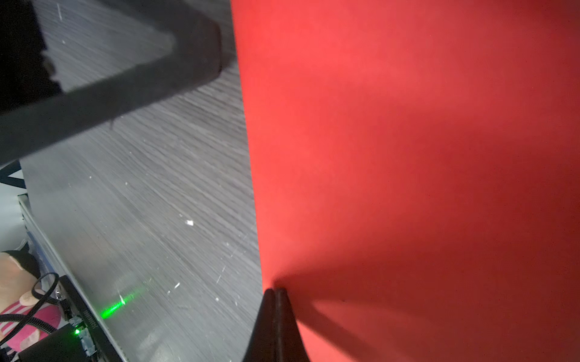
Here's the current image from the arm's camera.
The point at 157,203 — depth? Use cm. 13.1
Tell me if the point at 293,142 is nearer to the camera than 3 centimetres. No.
Determine whether the point at 327,300 is positioned at a distance of less than 3 centimetres from the camera. No.
Camera distance of the point at 127,250? Use cm. 17.5
Which is closer to where the photo was taken from, the point at 337,255 or the point at 111,35? point at 337,255
Along the viewing direction, how far away is the point at 212,256? Use cm. 11.5
Please give distance of the point at 293,142 from the point at 212,256. Use cm. 8.2
How distant is the point at 327,300 from the point at 337,255? Use cm. 2.0
